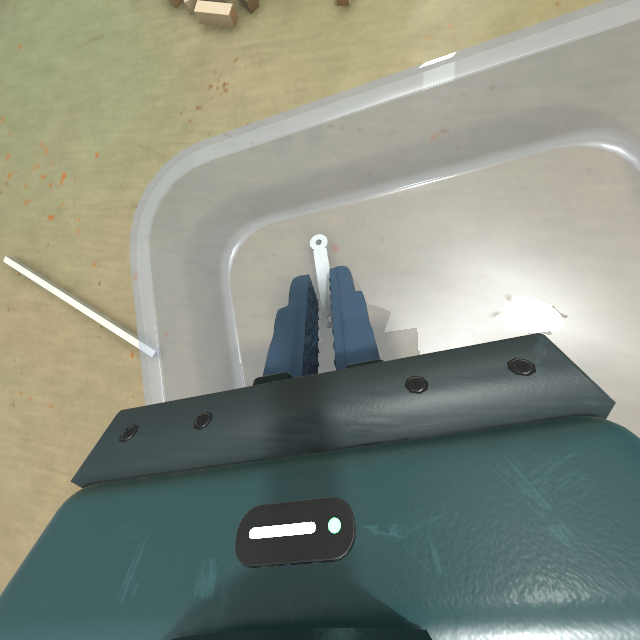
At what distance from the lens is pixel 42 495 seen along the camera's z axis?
227 millimetres

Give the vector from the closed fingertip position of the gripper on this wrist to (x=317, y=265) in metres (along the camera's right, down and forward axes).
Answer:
(-0.003, -0.014, 0.011)

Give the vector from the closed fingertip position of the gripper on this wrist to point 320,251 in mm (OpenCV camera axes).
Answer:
(-2, -23, 13)

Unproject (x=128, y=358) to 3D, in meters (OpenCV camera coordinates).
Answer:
(-0.152, 0.031, 0.217)

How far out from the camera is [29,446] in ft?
0.76

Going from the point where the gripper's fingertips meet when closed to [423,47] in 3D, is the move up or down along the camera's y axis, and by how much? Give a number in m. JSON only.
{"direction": "up", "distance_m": 0.162}

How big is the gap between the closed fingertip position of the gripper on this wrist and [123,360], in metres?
0.18

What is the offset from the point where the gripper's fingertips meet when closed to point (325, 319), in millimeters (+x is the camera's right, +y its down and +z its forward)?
(1, 18, 1)

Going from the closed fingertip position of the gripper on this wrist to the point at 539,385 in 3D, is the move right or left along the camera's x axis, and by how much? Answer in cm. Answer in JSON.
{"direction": "right", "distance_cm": 3.9}

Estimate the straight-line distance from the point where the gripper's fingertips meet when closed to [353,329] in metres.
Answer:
0.06

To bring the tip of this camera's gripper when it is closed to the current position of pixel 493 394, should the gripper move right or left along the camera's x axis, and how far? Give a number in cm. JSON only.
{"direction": "right", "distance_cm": 3.1}

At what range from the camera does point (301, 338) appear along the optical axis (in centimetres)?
10.3

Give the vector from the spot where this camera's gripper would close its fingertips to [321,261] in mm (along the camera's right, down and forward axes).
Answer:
(-1, -16, 11)

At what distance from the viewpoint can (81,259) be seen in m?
0.23

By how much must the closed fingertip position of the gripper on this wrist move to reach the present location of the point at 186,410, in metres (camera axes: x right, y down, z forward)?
(-0.036, 0.042, -0.082)

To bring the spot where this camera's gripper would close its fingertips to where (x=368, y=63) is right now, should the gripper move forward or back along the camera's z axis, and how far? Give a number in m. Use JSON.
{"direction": "forward", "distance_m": 0.036}

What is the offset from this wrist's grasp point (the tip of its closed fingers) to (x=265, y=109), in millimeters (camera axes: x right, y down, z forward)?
(-42, -138, 51)

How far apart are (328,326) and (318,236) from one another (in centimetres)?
5.7
